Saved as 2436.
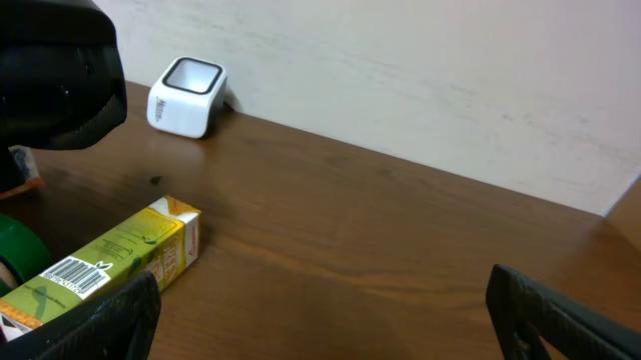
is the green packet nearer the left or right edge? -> left
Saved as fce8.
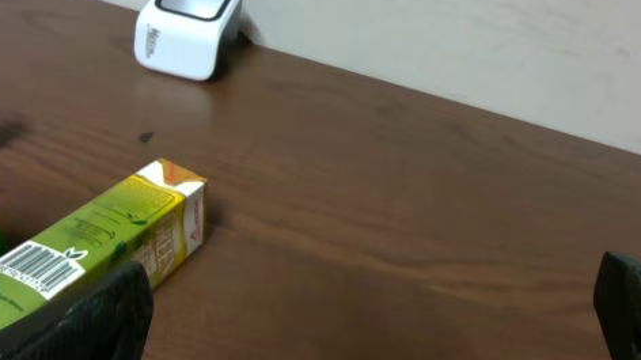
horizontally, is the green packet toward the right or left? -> left
